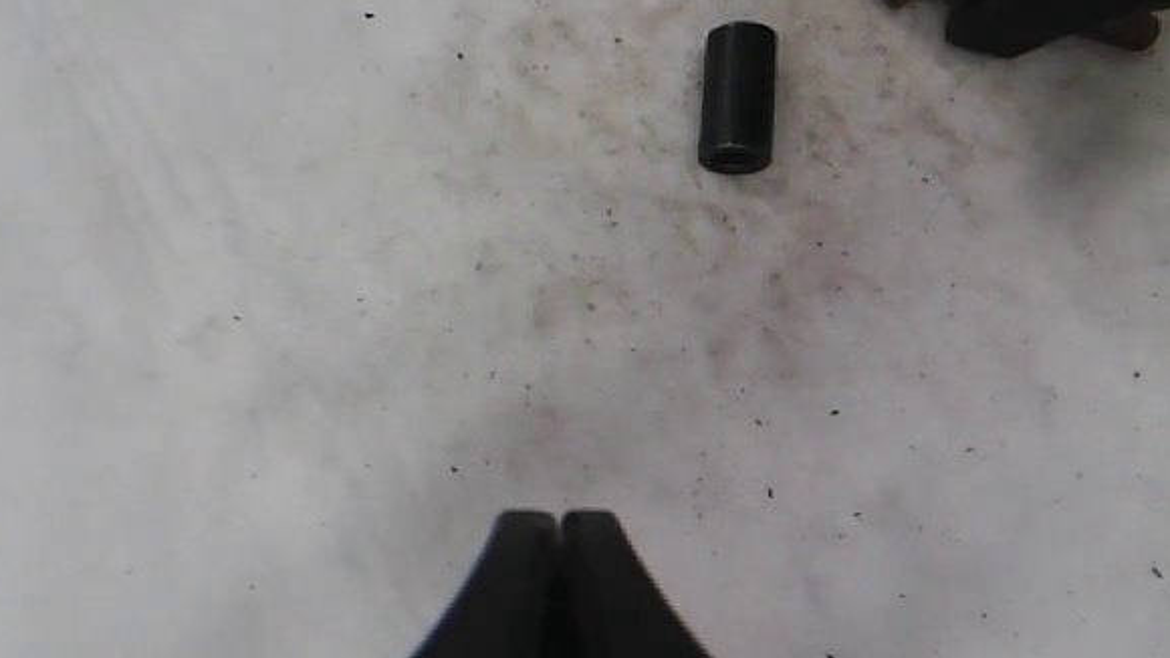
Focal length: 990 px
Prompt: If you measured the sleeve with a tape, what would you get along its longest side?
A: 1.8 centimeters
B: 3.7 centimeters
C: 0.4 centimeters
D: 0.9 centimeters
Response: B

Prompt: The sleeve less wide than 3 centimeters?
A: Yes
B: No
Response: A

Prompt: Depth of the sleeve from the viewer?
A: 12.7 centimeters
B: 24.2 centimeters
C: 6.7 centimeters
D: 3.5 centimeters
Response: B

